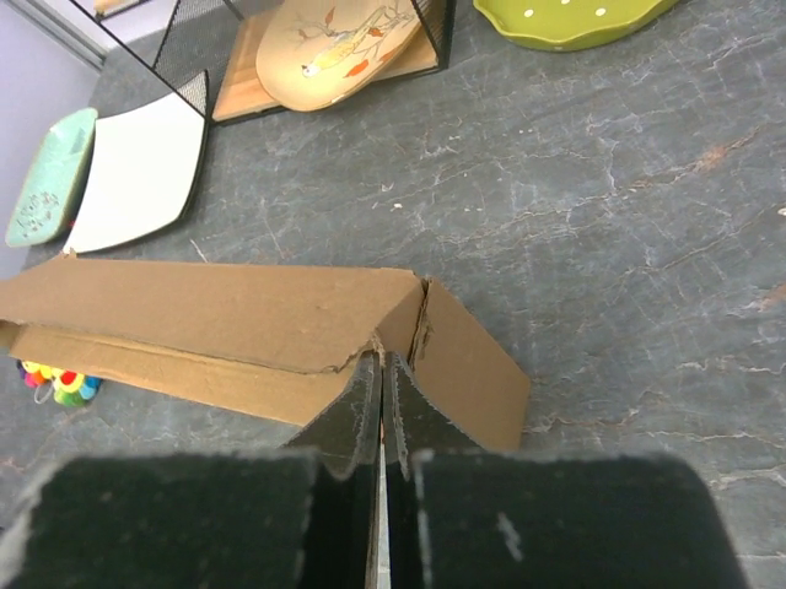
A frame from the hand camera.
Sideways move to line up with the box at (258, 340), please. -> 42 mm left.
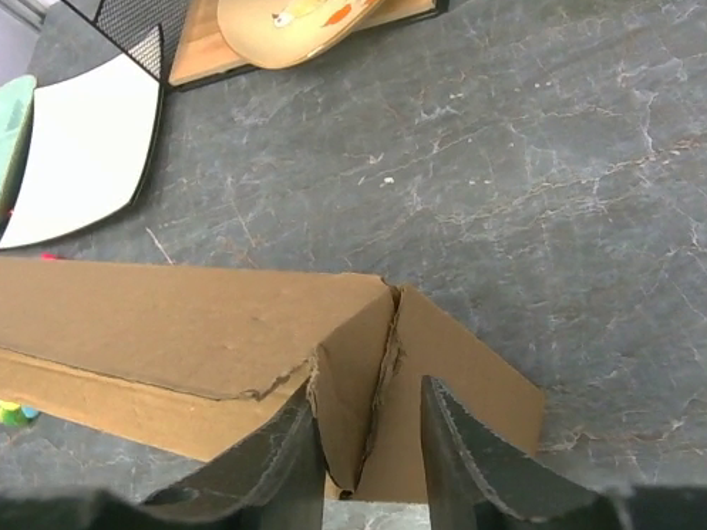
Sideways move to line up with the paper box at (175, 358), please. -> 55 mm left.
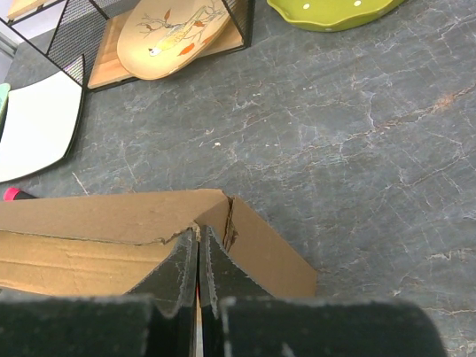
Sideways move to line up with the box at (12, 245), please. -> 140 mm left.
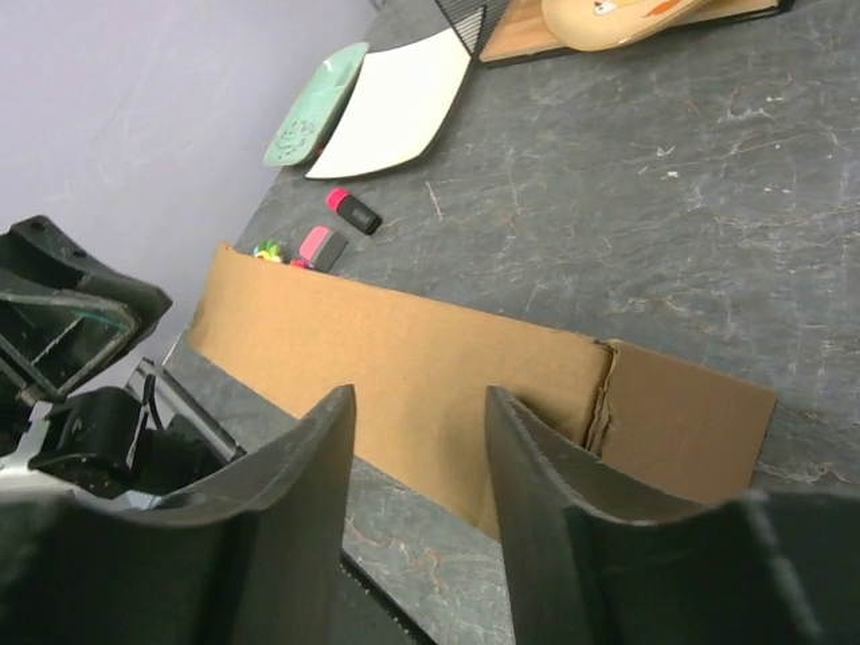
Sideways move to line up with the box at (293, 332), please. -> 58 mm left.
